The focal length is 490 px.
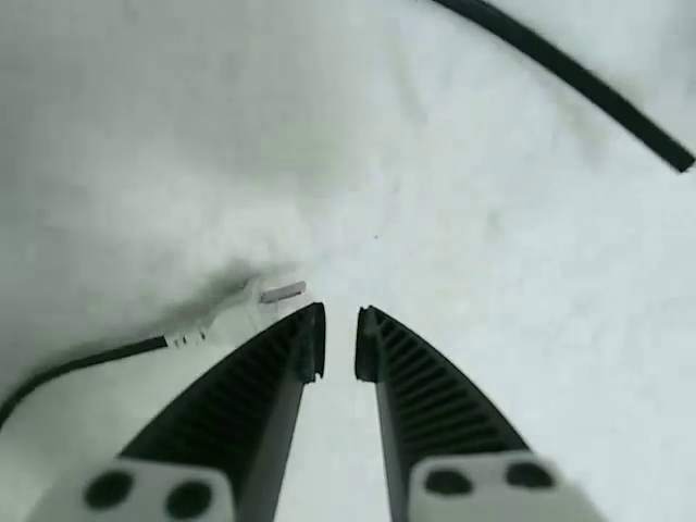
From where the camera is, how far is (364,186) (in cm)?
14.6

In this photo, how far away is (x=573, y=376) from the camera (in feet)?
0.58

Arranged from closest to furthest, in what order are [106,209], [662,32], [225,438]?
[225,438] < [662,32] < [106,209]

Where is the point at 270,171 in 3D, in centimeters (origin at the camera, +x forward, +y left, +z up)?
(14.5, 2.1, 2.4)

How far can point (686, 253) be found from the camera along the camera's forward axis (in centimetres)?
15.4

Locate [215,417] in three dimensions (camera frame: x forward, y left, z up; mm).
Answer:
(92, 23, -30)

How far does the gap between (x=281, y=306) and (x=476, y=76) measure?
9.2 cm

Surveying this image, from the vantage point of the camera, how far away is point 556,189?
0.476ft

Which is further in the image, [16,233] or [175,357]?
[175,357]

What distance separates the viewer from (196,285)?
6.53 inches

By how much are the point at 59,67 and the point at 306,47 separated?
2.65 inches

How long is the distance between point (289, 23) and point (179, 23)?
0.03 metres

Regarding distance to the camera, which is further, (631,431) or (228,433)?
(631,431)

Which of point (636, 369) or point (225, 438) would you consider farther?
point (636, 369)

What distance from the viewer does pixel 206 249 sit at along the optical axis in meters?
0.16

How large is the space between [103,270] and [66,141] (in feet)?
0.14

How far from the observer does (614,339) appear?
0.556ft

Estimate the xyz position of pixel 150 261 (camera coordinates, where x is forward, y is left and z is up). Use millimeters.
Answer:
(162, 63, -2)

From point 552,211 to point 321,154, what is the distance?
0.07 meters

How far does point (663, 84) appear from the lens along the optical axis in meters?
0.13

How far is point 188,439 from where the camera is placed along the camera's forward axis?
86 mm

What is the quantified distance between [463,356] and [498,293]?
0.092ft

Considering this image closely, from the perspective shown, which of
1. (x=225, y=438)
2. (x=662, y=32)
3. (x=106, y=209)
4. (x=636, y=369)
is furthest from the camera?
(x=636, y=369)
